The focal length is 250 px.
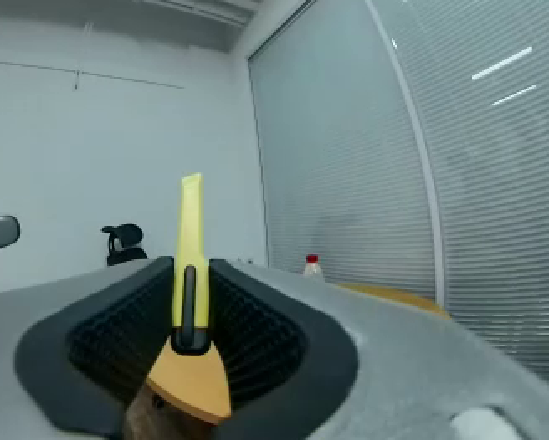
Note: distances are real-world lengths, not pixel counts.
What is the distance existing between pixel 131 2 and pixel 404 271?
2.597 metres

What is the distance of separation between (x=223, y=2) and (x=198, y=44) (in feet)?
1.441

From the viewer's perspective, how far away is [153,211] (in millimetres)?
1528

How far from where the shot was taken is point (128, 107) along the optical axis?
1.389 m

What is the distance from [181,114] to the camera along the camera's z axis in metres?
1.641

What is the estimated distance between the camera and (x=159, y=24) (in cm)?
150.5

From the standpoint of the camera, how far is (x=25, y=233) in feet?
3.402

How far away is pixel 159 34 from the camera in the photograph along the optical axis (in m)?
1.509

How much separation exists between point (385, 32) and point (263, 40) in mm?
951

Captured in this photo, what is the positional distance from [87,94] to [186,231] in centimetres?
177.1

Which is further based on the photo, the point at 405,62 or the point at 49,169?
the point at 49,169

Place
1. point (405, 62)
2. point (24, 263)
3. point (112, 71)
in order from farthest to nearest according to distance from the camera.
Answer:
point (112, 71)
point (24, 263)
point (405, 62)

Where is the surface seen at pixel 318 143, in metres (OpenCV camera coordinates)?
(0.253, -0.405, 1.374)

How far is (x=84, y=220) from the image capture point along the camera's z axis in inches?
49.43

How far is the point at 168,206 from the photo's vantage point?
5.213 feet

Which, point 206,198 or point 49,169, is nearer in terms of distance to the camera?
point 49,169

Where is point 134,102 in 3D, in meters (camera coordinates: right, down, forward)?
(-0.941, -0.779, 1.417)

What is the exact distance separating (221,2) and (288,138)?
1213 mm

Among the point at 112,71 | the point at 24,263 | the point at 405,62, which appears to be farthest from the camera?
the point at 112,71

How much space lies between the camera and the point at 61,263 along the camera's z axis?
1176 millimetres

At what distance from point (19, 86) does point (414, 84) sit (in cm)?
220.3

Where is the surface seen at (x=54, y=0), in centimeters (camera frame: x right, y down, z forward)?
(-159.3, -159.1, 92.6)
